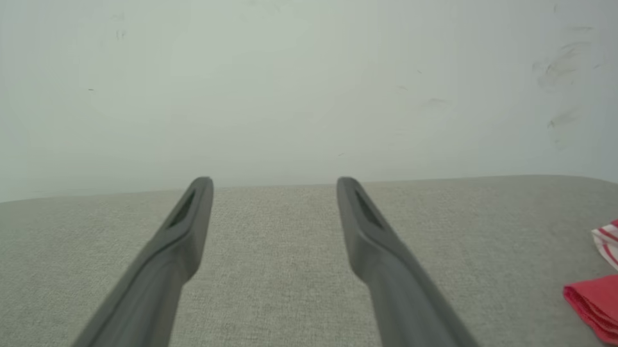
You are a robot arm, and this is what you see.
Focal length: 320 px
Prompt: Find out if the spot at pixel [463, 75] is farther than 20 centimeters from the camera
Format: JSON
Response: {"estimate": true}

